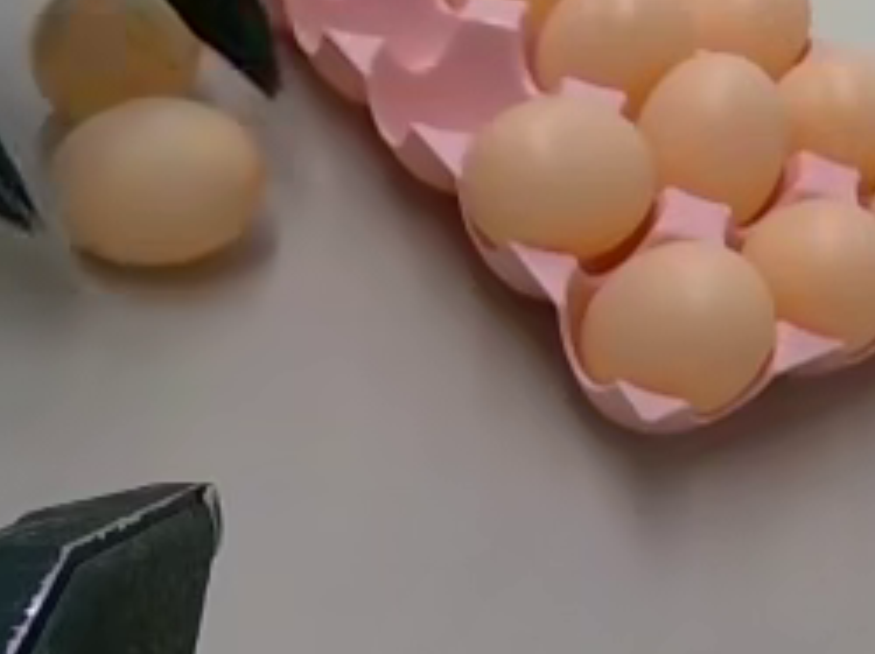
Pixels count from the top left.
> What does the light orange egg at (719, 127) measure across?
Just about 0.04 meters.
